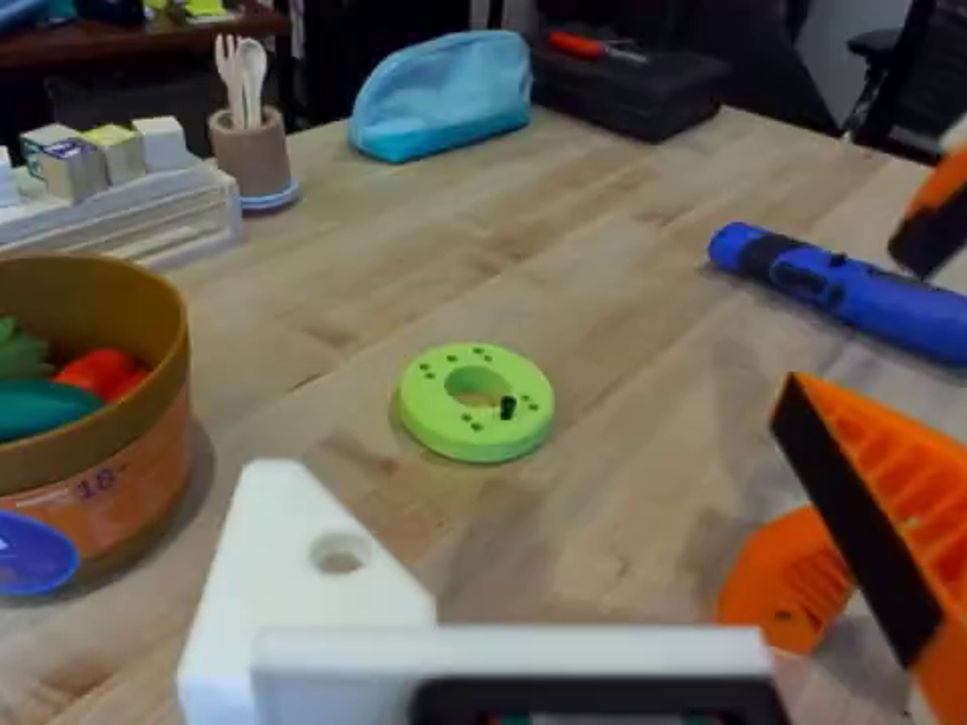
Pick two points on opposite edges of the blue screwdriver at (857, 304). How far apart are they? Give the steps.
Actual size: about 4.6 cm
Edges: (850, 327), (871, 264)
Apparent size = sqrt((871 - 850)^2 + (327 - 264)^2) = 66 px
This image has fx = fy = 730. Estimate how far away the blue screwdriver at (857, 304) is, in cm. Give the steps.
Distance = focal length * actual size / apparent size = 730 * 4.6 / 66 = 50.9 cm
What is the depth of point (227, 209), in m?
0.549
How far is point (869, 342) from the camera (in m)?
0.521
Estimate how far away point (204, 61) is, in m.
3.351
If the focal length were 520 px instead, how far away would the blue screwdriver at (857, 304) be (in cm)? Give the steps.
Distance = focal length * actual size / apparent size = 520 * 4.6 / 66 = 36.2 cm
